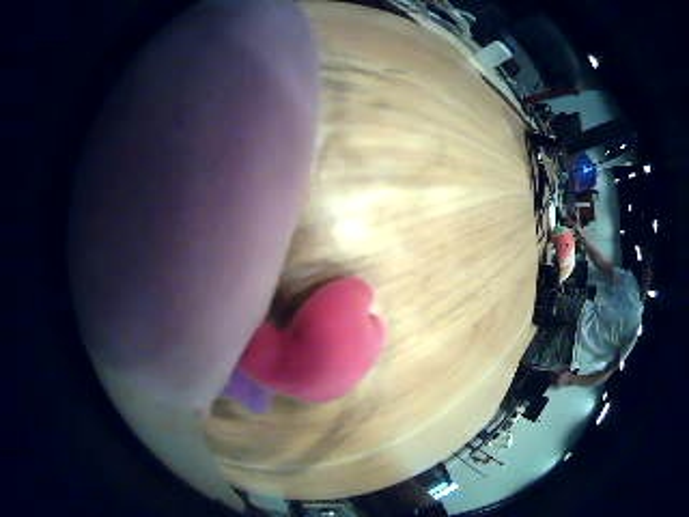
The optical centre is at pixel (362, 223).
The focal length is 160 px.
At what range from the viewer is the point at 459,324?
73mm

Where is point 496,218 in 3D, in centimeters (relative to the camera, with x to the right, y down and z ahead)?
(9.2, -1.3, 8.7)

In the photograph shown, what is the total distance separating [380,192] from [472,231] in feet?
0.19

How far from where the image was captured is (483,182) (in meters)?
0.08

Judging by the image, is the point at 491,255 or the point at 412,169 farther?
the point at 491,255

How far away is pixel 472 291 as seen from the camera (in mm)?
76

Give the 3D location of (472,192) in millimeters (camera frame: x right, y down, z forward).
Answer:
(64, -26, 78)

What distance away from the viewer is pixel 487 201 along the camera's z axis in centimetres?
8.4

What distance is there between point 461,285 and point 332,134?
0.09 metres

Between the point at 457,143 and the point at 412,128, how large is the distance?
0.03 m

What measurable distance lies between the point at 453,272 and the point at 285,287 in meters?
0.07

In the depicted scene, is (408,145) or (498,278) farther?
(498,278)

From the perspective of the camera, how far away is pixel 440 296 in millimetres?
67

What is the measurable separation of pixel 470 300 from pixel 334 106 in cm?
11.6

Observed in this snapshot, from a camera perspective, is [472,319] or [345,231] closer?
[345,231]

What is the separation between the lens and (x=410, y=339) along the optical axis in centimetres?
6.2

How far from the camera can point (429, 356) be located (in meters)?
0.07

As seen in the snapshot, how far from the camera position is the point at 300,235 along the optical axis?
48 mm

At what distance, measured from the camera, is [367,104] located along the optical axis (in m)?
0.06

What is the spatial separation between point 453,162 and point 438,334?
0.292ft

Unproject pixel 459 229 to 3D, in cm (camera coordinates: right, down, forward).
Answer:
(5.0, -0.4, 7.2)
